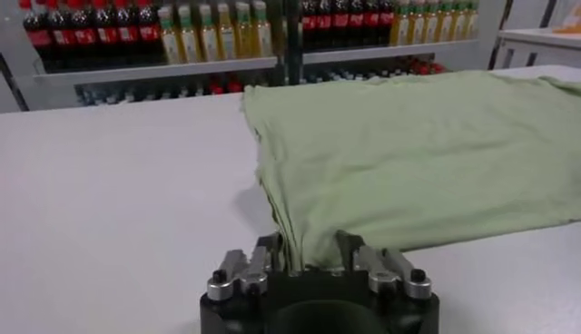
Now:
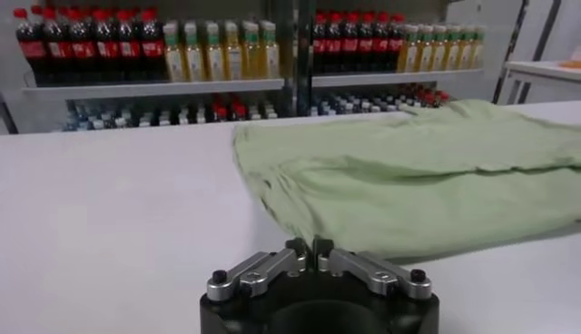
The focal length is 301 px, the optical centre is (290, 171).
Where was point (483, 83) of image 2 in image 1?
[478, 54]
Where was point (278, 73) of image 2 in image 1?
[271, 51]
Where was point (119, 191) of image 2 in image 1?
[109, 153]
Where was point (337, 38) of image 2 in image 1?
[327, 14]
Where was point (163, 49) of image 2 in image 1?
[159, 32]
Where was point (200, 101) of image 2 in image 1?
[198, 81]
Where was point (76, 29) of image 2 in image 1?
[77, 17]
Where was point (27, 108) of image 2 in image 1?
[39, 94]
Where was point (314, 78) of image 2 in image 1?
[305, 55]
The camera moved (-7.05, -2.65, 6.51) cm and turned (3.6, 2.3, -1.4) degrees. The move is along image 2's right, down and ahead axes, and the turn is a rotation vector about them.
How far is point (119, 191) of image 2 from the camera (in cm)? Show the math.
Same point in image 1: (109, 153)
Lens distortion: small
Without the rotation = (109, 153) rotated by (-3.6, -2.3, 1.4) degrees = (93, 167)
Disparity in x = 93 − 119 = -26 px
Pixels from centre = 93 − 290 = -197 px
Depth = (focal length × move right − pixels from centre × move ahead) / disparity = (301 × (-7.05) − (-197) × 6.51) / (-26) = (-2122.05 − (-1282.47)) / (-26) = -839.58 / (-26) = 32.3 cm
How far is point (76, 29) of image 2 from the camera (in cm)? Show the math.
Same point in image 1: (77, 17)
Lens distortion: small
Without the rotation = (77, 17) rotated by (-3.6, -2.3, 1.4) degrees = (69, 31)
Disparity in x = 69 − 76 = -7 px, too small to triangulate
Estimated depth ≈ 96.7 cm
